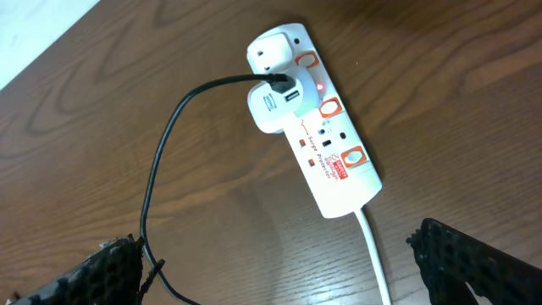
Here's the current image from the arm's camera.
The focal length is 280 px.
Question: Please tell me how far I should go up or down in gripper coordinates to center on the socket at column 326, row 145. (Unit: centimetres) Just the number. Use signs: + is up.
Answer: -3.8

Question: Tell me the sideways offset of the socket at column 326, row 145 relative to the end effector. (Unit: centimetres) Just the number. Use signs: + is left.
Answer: -5.7

